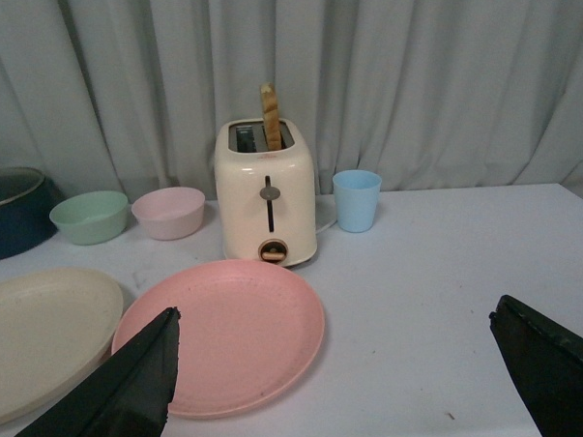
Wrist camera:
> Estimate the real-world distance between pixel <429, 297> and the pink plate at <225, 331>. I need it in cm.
~26.3 cm
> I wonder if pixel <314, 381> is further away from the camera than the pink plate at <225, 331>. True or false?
false
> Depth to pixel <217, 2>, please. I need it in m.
~0.549 m
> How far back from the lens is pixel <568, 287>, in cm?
~50.9 cm
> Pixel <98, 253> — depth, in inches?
~24.0 in
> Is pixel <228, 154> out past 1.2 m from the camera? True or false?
false
